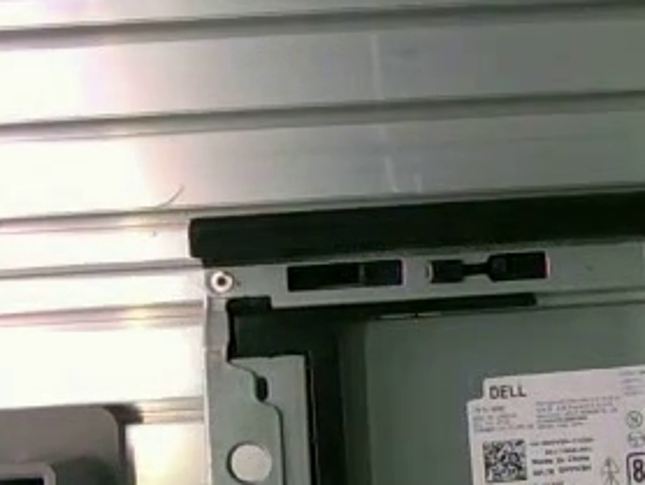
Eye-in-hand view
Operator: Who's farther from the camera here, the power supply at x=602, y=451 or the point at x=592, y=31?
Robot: The point at x=592, y=31 is further away.
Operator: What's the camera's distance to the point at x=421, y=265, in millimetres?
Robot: I'd say 214 millimetres.
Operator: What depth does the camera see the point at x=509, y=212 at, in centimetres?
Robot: It's 21.3 centimetres away.
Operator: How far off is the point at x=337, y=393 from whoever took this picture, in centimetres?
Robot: Depth: 21.1 centimetres.
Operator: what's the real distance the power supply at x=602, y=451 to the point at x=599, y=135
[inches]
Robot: Close to 7.9 inches.
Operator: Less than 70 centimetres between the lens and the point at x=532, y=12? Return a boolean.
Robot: true
